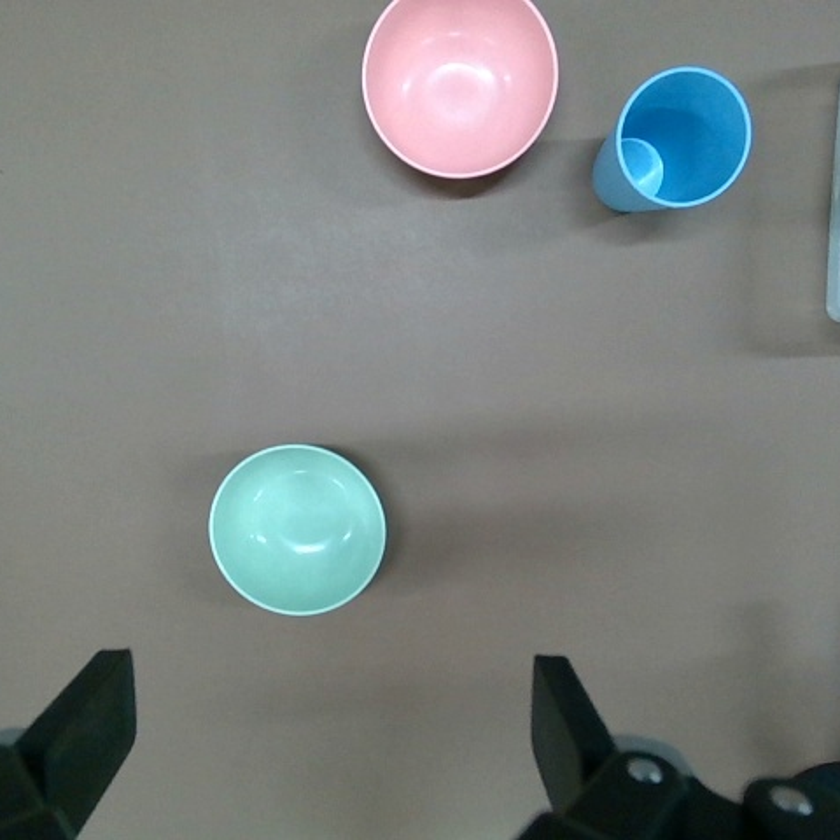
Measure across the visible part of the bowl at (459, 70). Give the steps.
Physical size ≈ 13.4 cm
Edges: (363, 89), (555, 89)
Apparent size = 555 - 363 = 192 px
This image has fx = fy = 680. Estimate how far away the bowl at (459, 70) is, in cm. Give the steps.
Distance from the camera = focal length * physical size / apparent size = 680 * 13.4 / 192 = 47.5 cm
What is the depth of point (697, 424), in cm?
54.7
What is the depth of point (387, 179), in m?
0.53
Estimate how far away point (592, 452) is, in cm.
55.2
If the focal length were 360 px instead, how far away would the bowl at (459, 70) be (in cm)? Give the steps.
Distance from the camera = focal length * physical size / apparent size = 360 * 13.4 / 192 = 25.1 cm
